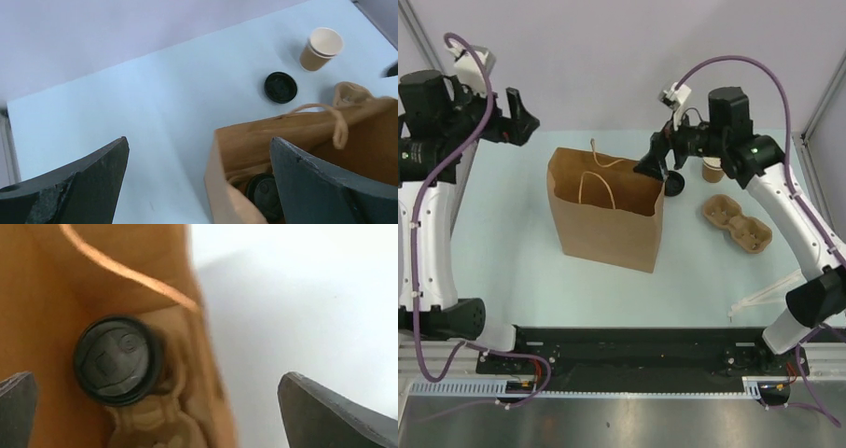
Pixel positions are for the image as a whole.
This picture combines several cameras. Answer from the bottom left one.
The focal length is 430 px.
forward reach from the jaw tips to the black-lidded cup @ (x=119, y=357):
15 cm
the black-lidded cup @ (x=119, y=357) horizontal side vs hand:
left
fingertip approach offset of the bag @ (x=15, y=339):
11 cm
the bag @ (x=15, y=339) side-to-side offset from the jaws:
left by 10 cm
